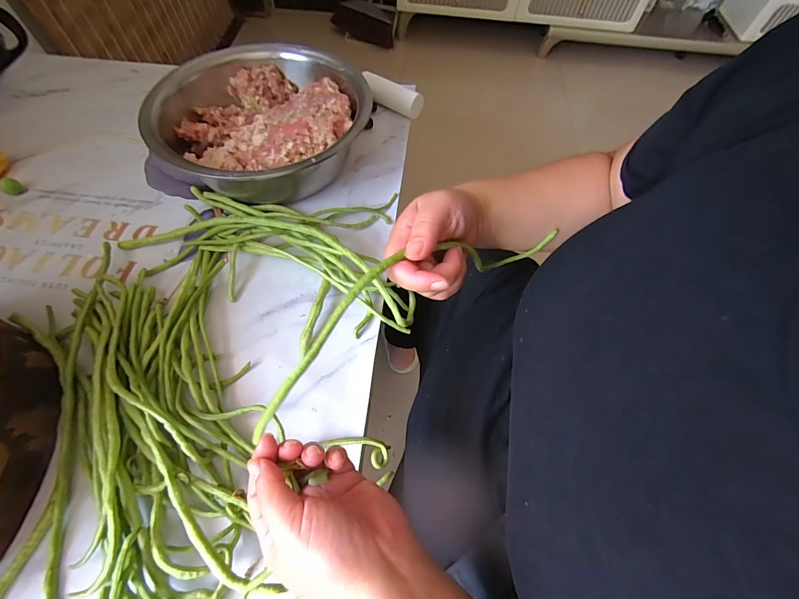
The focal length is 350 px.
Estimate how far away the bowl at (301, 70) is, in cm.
52.9
